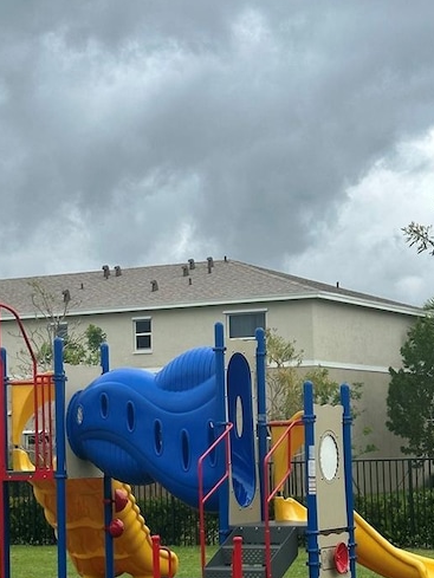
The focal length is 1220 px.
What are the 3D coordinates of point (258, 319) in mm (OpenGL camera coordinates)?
(1286, -962, -38047)

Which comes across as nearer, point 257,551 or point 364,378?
point 257,551

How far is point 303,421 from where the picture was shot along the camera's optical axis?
42.9 feet

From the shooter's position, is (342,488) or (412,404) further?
(412,404)

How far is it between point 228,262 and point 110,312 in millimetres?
4787

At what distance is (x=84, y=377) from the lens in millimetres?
15026

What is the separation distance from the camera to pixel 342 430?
13581 millimetres

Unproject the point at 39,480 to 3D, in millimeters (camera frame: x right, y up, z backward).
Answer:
(-1998, -2159, -13578)

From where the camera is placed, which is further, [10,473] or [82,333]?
[82,333]

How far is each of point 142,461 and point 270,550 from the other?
202cm

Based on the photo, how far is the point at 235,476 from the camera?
13341 mm

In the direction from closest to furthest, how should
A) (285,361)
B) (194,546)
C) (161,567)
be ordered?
(161,567) → (194,546) → (285,361)

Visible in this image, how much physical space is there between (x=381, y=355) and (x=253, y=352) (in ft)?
92.5

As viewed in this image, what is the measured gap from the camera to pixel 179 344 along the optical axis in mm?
38573

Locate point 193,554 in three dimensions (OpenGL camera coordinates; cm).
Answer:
(-40, -459, -2082)

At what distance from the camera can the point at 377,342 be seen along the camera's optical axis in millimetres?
40811

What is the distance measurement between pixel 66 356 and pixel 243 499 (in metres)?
24.1

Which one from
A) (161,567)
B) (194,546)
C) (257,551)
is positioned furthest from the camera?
(194,546)

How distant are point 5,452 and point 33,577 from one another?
5237 mm

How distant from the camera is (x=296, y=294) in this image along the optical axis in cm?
3736

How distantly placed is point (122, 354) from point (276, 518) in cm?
2507

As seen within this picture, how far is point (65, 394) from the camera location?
14.4 meters

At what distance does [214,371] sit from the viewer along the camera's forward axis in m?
13.4
